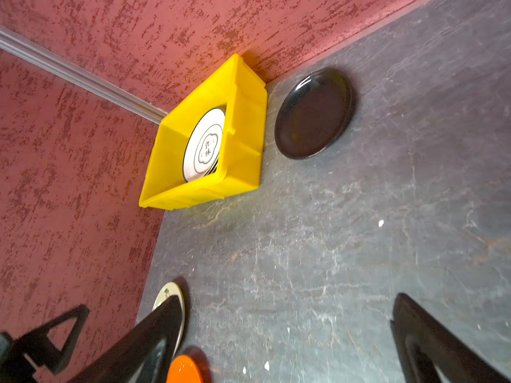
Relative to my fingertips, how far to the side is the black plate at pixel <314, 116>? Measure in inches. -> right 2.2 inches
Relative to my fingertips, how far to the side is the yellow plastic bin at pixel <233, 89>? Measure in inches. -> left 3.3 inches
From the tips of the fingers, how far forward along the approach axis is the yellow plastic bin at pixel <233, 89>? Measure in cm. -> 35.0 centimeters
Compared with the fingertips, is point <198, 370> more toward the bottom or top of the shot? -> bottom
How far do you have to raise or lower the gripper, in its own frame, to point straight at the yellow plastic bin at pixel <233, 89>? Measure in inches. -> up 2.3 inches
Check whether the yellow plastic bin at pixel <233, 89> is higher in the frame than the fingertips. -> yes
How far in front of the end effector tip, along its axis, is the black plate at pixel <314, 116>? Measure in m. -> 0.310 meters
